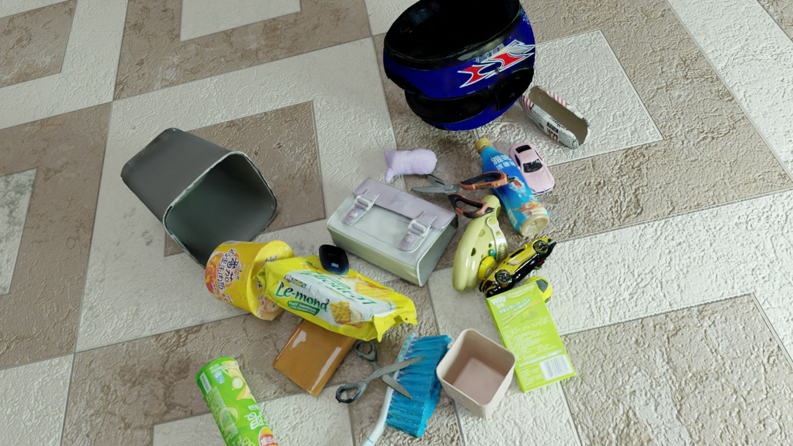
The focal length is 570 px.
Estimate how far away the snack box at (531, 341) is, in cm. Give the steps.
Edge pixels: (516, 287), (552, 383)
True span ≈ 16.1 cm
Apparent span = √((552 − 516)² + (383 − 287)²) = 103 px
Distance from the camera = focal length × true span ÷ apparent span = 570 × 16.1 ÷ 103 = 89.1 cm
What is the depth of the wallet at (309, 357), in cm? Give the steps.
Edge pixels: (352, 337), (310, 394)
True span ≈ 11.9 cm
Apparent span = √((352 − 310)² + (394 − 337)²) = 71 px
Distance from the camera = focal length × true span ÷ apparent span = 570 × 11.9 ÷ 71 = 95.5 cm
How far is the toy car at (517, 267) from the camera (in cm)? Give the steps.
Edge pixels: (482, 292), (554, 240)
True span ≈ 14.9 cm
Apparent span = √((554 − 482)² + (292 − 240)²) = 89 px
Distance from the camera = focal length × true span ÷ apparent span = 570 × 14.9 ÷ 89 = 95.4 cm
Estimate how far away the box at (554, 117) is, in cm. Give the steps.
Edge pixels: (524, 94), (584, 143)
True span ≈ 15.3 cm
Apparent span = √((584 − 524)² + (143 − 94)²) = 77 px
Distance from the camera = focal length × true span ÷ apparent span = 570 × 15.3 ÷ 77 = 113.3 cm
